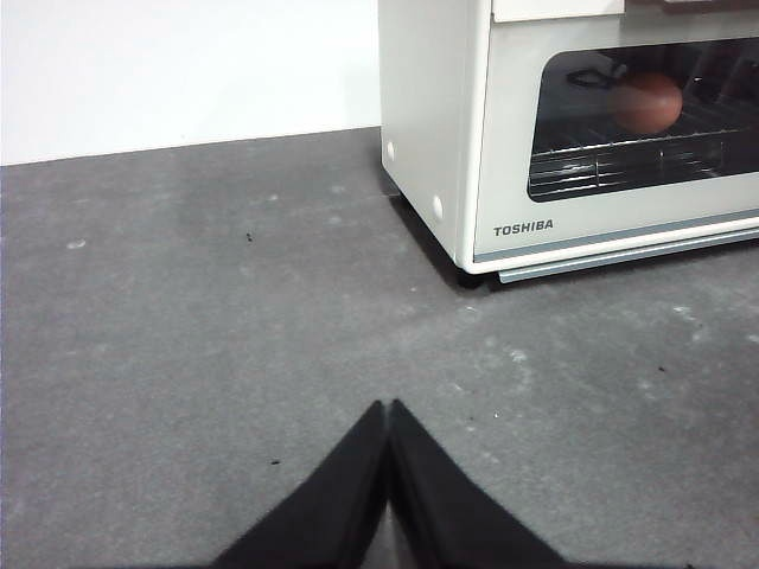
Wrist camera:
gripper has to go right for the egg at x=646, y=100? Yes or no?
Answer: Yes.
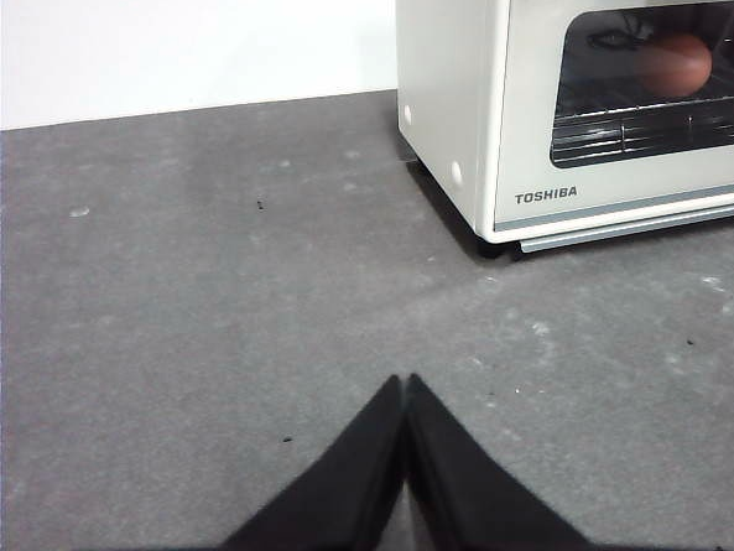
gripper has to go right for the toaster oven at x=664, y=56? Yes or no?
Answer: Yes.
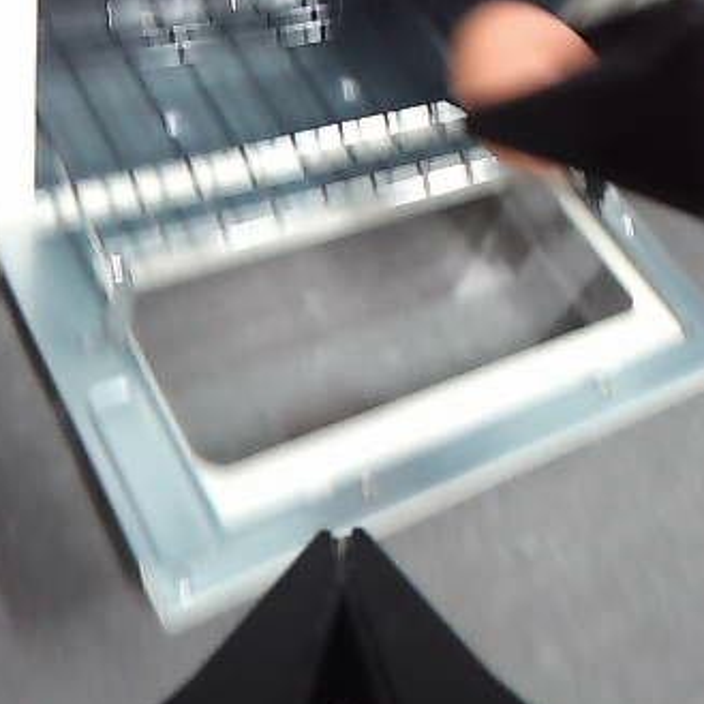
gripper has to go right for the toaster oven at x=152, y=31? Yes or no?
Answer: No.
